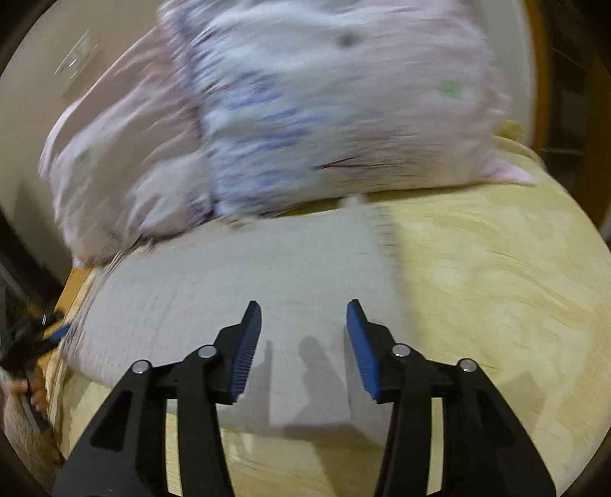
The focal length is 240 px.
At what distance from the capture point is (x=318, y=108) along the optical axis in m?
0.201

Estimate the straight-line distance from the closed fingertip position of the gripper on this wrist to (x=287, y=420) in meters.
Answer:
0.082

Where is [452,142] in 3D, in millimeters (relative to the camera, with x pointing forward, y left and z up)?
(198, -161, 117)

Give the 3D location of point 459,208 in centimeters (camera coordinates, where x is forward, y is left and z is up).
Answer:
(21.9, -17.4, 4.6)

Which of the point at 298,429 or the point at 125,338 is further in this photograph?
the point at 125,338

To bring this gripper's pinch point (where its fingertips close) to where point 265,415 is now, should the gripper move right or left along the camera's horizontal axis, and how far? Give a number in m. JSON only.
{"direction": "left", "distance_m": 0.029}

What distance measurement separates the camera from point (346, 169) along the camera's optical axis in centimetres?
23.9

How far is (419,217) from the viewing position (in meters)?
0.228

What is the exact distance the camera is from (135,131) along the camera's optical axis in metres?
0.237

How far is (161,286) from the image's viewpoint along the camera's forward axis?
0.261 meters

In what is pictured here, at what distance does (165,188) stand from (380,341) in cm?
33.2

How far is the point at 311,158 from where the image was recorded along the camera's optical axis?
0.770 ft

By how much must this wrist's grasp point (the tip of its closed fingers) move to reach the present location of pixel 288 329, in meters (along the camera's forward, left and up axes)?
(0.047, 0.014, -0.026)

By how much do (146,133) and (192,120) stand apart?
72mm

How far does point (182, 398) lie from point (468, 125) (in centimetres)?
31.4

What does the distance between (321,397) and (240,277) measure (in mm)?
142

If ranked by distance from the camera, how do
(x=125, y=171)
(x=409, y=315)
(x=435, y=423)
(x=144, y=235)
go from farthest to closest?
1. (x=144, y=235)
2. (x=125, y=171)
3. (x=409, y=315)
4. (x=435, y=423)

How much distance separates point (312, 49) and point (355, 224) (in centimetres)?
19.4

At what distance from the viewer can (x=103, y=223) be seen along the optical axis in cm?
31.0

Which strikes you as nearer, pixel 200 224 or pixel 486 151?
pixel 486 151

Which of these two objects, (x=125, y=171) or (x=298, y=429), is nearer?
(x=298, y=429)

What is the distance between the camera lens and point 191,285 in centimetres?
24.5

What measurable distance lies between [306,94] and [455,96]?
0.525ft

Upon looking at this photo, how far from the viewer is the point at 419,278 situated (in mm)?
181

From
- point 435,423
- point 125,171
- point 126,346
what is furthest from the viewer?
point 125,171

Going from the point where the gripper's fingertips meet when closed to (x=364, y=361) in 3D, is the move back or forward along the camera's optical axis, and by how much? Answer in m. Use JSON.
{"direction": "back", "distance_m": 0.045}

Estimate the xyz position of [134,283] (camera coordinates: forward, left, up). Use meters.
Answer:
(0.284, 0.255, -0.051)
